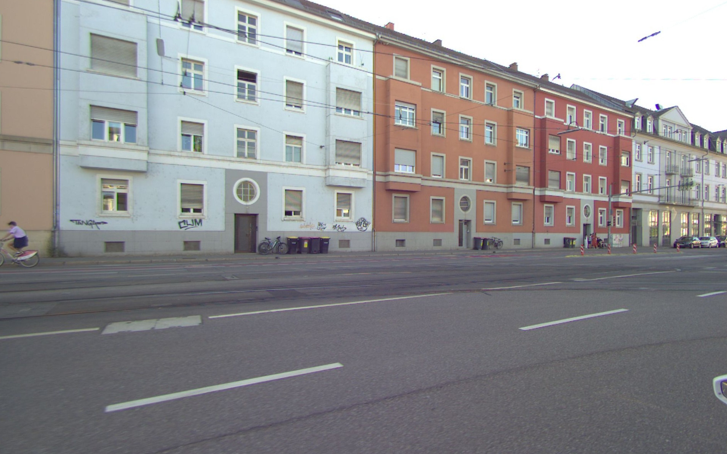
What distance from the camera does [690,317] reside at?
6264 millimetres

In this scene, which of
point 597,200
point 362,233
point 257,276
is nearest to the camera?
point 257,276

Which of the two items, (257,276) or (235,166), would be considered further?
(235,166)

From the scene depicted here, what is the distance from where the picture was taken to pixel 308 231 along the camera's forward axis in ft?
81.7

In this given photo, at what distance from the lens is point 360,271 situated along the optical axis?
12.7m

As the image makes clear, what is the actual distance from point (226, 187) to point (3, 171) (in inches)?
384

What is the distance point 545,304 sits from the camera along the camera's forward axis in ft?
23.8

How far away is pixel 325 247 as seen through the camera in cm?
2484

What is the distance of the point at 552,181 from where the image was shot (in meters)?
37.3

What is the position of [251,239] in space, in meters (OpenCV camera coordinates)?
(-6.96, 0.74, 23.44)

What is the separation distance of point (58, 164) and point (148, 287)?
14271mm

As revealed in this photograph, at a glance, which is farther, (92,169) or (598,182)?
(598,182)

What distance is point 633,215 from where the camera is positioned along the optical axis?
47.1 m

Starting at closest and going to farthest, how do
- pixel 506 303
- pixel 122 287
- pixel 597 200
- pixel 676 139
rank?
pixel 506 303 → pixel 122 287 → pixel 597 200 → pixel 676 139

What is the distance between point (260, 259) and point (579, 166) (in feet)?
119

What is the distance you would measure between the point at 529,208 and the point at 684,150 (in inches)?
1393

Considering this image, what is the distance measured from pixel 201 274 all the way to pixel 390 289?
6.40 m

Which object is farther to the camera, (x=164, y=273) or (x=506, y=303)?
(x=164, y=273)

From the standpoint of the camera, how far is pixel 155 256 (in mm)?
19786

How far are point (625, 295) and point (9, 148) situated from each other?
24.5 meters

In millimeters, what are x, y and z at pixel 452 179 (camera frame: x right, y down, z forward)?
(7415, -3795, 31197)

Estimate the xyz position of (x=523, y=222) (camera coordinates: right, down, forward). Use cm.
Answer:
(1520, -42, 3573)

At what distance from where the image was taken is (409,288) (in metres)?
9.04
